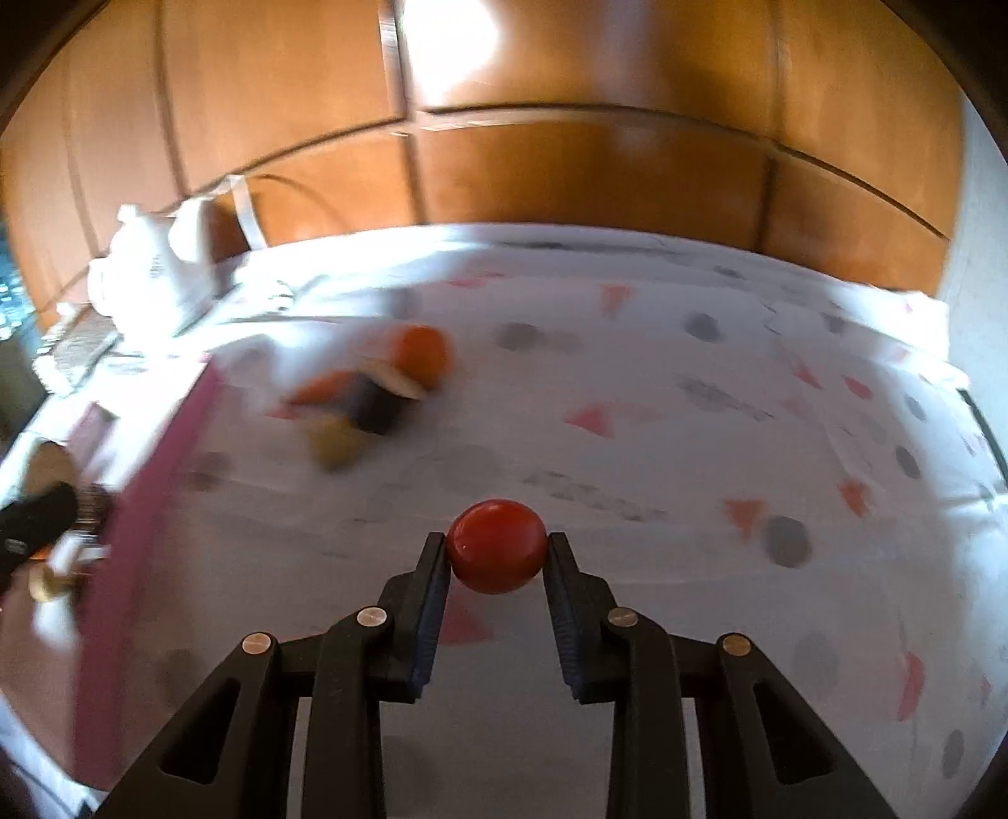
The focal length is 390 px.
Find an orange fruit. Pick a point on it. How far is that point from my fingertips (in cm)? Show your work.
Where the fingertips would meet: pixel (498, 545), depth: about 12.9 cm
Orange fruit: pixel (421, 353), depth: about 20.7 cm
Ahead = object depth - fingertip depth = 20.7 - 12.9 = 7.8 cm
Right of the fingertips: about -4.1 cm
Down from the fingertips: about -8.3 cm
Total distance = sqrt(ahead^2 + right^2 + down^2) = sqrt(7.8^2 + (-4.1)^2 + (-8.3)^2) = 12.1 cm
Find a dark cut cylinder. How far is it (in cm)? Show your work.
Pixel: (379, 396)
Edges: (351, 380), (402, 416)
Size in the image = sqrt((402 - 351)^2 + (416 - 380)^2) = 62 px
Real size: about 3.1 cm
Depth = focal length * real size / size in the image = 390 * 3.1 / 62 = 19.5 cm
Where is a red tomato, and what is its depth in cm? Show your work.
Pixel: (498, 538)
Edges: (446, 546), (546, 546)
Size in the image = 546 - 446 = 100 px
Real size: about 3.0 cm
Depth = focal length * real size / size in the image = 390 * 3.0 / 100 = 11.7 cm
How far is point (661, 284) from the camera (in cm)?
25.2
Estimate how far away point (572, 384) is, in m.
0.220
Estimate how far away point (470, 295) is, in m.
0.266
